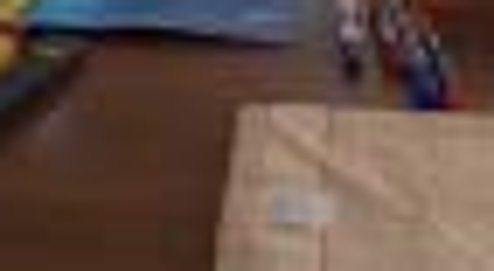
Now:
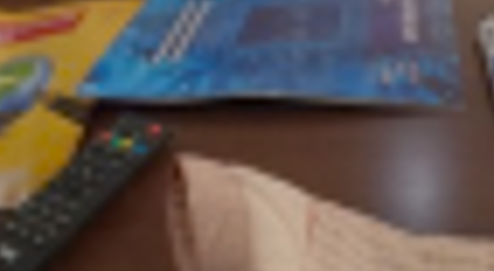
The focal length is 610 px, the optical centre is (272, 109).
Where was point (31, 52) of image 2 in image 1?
out of view
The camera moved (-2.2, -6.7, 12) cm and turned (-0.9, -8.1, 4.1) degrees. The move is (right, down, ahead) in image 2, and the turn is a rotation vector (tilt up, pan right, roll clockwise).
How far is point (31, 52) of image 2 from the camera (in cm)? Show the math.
In image 1: out of view, so can't triangulate
Depth by eye ≈ 53.8 cm
